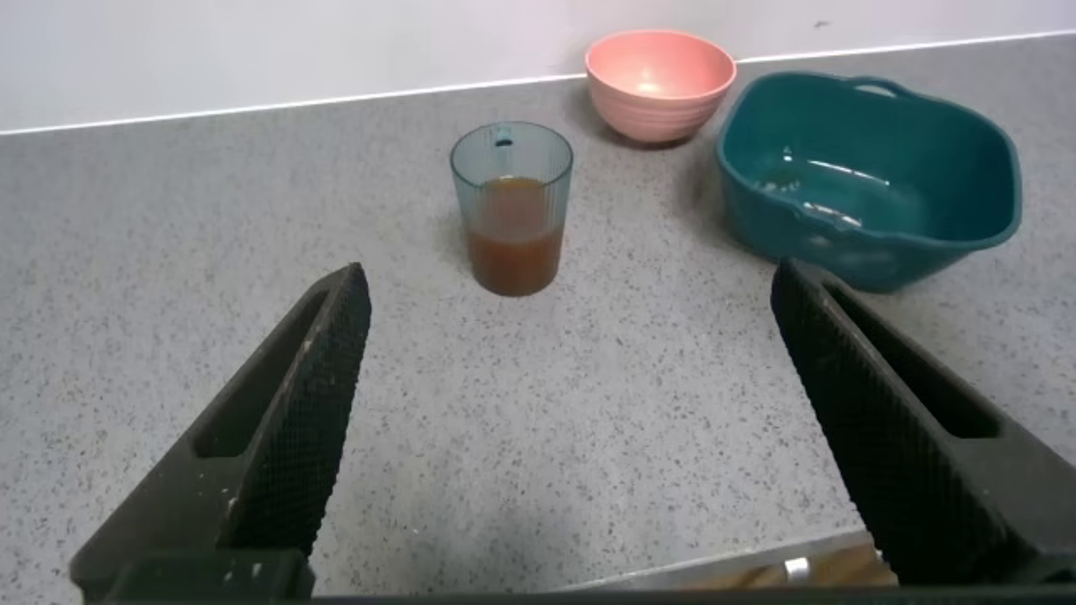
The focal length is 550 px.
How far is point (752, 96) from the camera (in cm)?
48.2
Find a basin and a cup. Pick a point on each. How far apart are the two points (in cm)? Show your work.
Basin: at (870, 173), depth: about 51.2 cm
Cup: at (511, 205), depth: about 35.8 cm
Difference across the image: about 34.1 cm
Depth difference = 51.2 - 35.8 = 15.4 cm
Total distance = sqrt(difference across the image^2 + depth difference^2) = sqrt(34.1^2 + 15.4^2) = 37.4 cm
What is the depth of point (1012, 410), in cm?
35.8
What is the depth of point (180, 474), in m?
0.072
